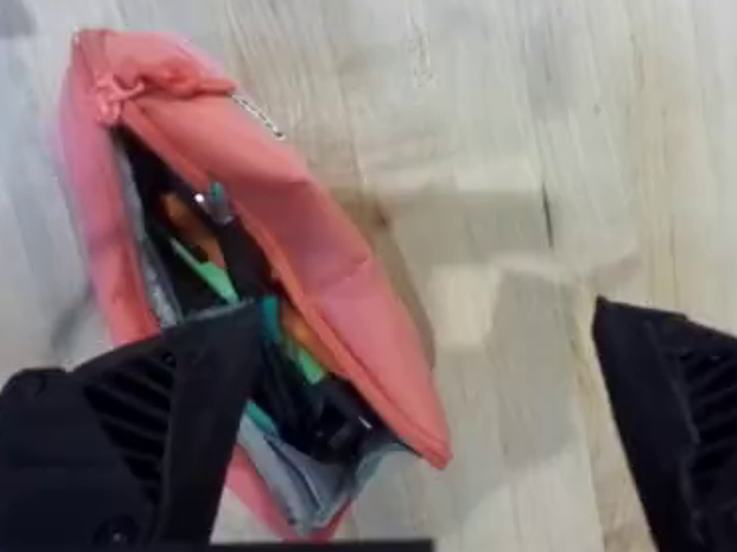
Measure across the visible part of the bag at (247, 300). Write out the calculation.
Physical span: about 21.1 cm
Edges: (69, 70), (374, 465)
Span in pixels = sqrt((374 - 69)^2 + (465 - 70)^2) = 499 px
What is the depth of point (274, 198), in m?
0.281
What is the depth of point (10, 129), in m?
0.329
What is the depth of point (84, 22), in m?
0.327
